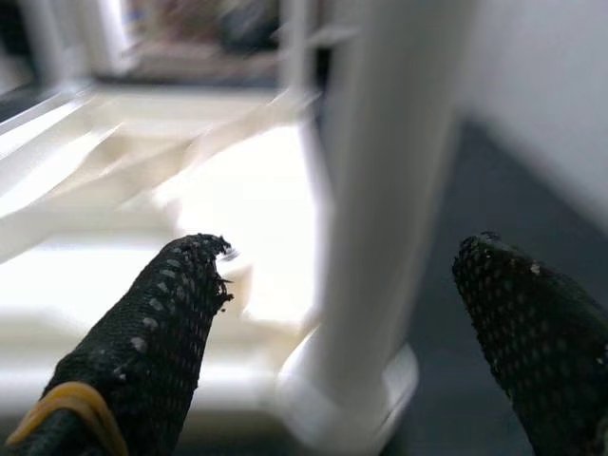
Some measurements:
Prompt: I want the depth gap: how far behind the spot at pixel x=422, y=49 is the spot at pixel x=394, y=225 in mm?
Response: 22

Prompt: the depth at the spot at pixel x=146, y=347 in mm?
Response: 60

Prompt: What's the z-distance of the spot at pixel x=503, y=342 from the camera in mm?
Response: 78

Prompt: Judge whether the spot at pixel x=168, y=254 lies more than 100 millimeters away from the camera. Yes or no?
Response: no

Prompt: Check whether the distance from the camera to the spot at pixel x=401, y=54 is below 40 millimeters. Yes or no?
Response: no

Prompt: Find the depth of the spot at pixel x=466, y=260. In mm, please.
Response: 93

